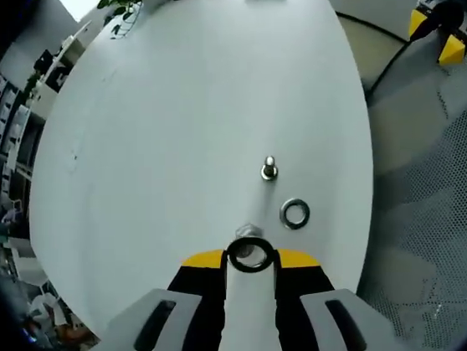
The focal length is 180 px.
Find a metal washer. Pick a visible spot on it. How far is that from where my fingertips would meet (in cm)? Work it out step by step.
Where the fingertips would meet: pixel (242, 239), depth ≈ 12.4 cm
Metal washer: pixel (292, 202), depth ≈ 20.6 cm
Forward = object depth - fingertip depth = 20.6 - 12.4 = 8.2 cm
Right of the fingertips ≈ 5.8 cm
Down from the fingertips ≈ -1.3 cm
Straight-line distance = √(forward² + right² + down²) = √(8.2² + 5.8² + (-1.3)²) = 10.1 cm
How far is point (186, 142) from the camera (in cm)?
24.2
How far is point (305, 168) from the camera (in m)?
0.214
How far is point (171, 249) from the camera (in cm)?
21.1
